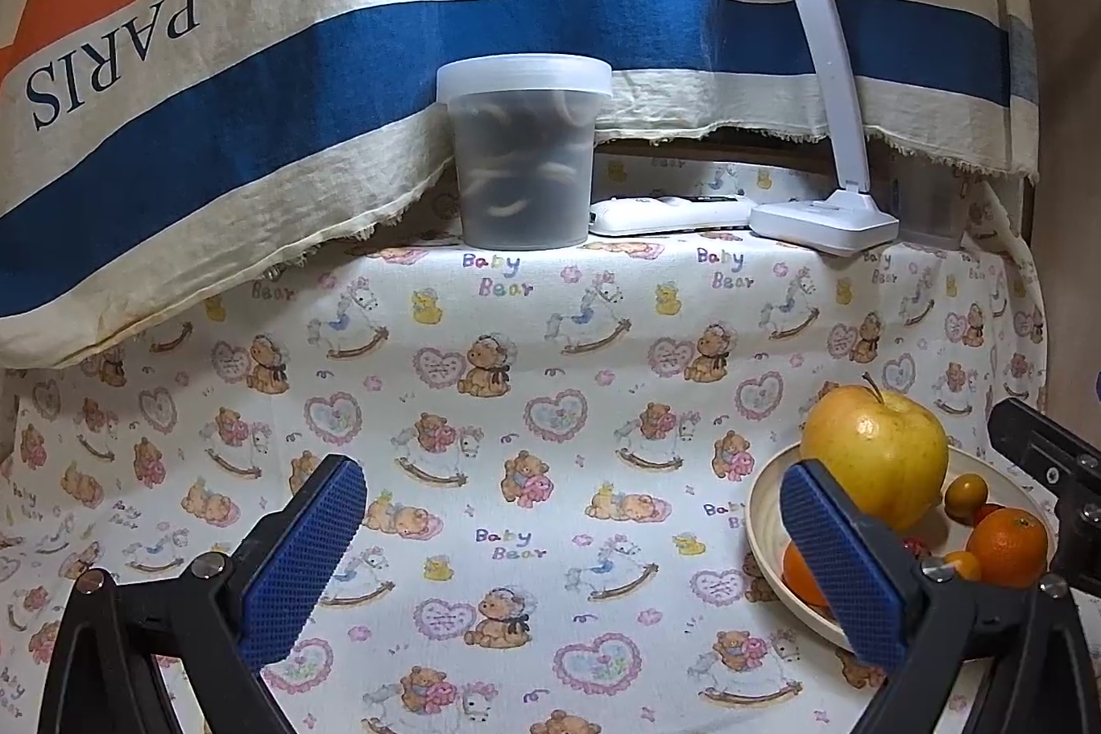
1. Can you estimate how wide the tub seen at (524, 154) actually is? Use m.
0.079 metres or so.
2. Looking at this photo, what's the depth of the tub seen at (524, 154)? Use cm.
Approximately 25.5 centimetres.
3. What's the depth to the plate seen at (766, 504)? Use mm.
Roughly 251 millimetres from the viewpoint.
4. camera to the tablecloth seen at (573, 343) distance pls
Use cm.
It's about 27.2 centimetres away.
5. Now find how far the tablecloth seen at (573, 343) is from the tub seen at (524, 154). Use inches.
4.2 inches or so.
